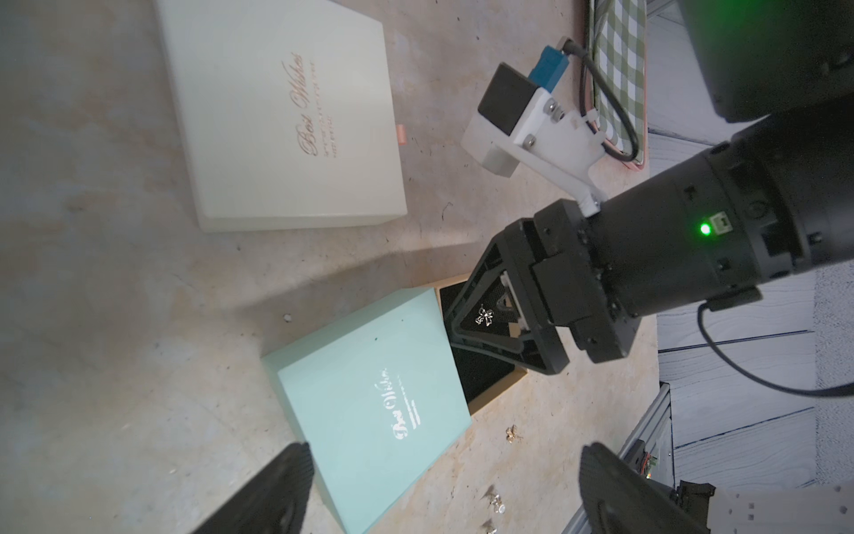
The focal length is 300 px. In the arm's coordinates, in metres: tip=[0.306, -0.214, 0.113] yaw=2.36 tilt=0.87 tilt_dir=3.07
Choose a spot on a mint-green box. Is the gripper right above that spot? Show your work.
Mint-green box: at (370, 383)
Spot straight below the gripper: (349, 402)
Error right in the image: about 0.011 m
Error up in the image: about 0.006 m
Image right, in the arm's axes = (cos(yaw), sin(yaw)) = (cos(2.36), sin(2.36)) = (-0.710, 0.704)
Image up, in the arm's axes = (-sin(yaw), cos(yaw)) = (-0.704, -0.710)
Move = error right * image right + error up * image up = 0.011 * (-0.710, 0.704) + 0.006 * (-0.704, -0.710) = (-0.012, 0.003) m
New position = tip + move = (0.306, -0.214) + (-0.012, 0.003) = (0.294, -0.211) m
Distance to move = sqrt((-0.012)^2 + 0.003^2) = 0.012 m
Lined up (within 0.02 m)? 0.012 < 0.02, so yes
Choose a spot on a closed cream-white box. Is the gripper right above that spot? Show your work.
Closed cream-white box: at (276, 116)
Spot straight below the gripper: (349, 402)
Error right in the image: about -0.033 m
Error up in the image: about 0.118 m
Image right, in the arm's axes = (cos(yaw), sin(yaw)) = (cos(2.36), sin(2.36)) = (-0.710, 0.704)
Image up, in the arm's axes = (-sin(yaw), cos(yaw)) = (-0.704, -0.710)
Move = error right * image right + error up * image up = -0.033 * (-0.710, 0.704) + 0.118 * (-0.704, -0.710) = (-0.060, -0.107) m
New position = tip + move = (0.306, -0.214) + (-0.060, -0.107) = (0.246, -0.321) m
Distance to move = sqrt((-0.060)^2 + (-0.107)^2) = 0.123 m
Lined up (within 0.02 m)? 0.123 >= 0.02, so no
